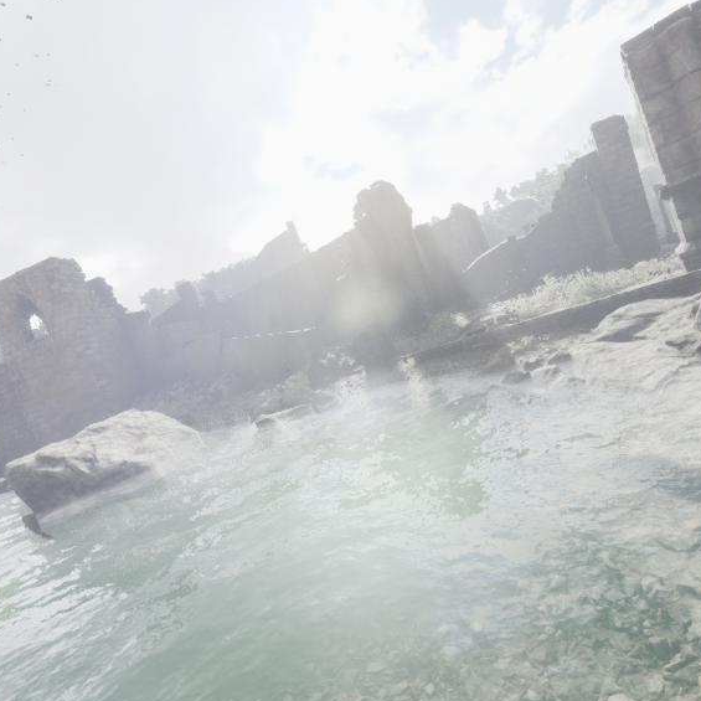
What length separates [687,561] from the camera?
396 cm

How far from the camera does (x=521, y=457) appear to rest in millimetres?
7186

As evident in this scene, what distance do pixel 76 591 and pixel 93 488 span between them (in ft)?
8.14

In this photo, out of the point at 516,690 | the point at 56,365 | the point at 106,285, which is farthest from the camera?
the point at 106,285

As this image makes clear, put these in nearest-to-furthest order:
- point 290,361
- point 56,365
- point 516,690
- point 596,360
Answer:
point 516,690 < point 596,360 < point 290,361 < point 56,365

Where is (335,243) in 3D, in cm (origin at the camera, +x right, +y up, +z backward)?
(-102, 757, -2810)

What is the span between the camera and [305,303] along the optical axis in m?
29.2

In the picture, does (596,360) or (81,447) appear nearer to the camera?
(596,360)

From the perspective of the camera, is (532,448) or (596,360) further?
(596,360)

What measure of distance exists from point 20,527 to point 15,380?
14.3 meters

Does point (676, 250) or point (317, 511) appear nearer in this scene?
point (317, 511)

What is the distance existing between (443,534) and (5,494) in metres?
25.4

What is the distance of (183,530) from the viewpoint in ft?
36.2

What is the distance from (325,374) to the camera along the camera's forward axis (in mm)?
17148

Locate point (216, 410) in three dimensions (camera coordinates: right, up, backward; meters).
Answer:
(-6.42, -2.85, -19.29)

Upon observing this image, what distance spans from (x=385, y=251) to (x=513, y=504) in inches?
557

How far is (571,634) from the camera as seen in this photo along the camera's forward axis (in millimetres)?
3989

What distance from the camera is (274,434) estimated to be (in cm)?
1306

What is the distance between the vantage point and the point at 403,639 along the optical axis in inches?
190

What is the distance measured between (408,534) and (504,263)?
19.2 metres

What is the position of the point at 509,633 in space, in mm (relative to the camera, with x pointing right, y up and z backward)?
(1741, -3089, -4300)

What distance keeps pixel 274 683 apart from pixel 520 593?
3227 millimetres

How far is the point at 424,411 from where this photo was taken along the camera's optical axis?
35.4 feet
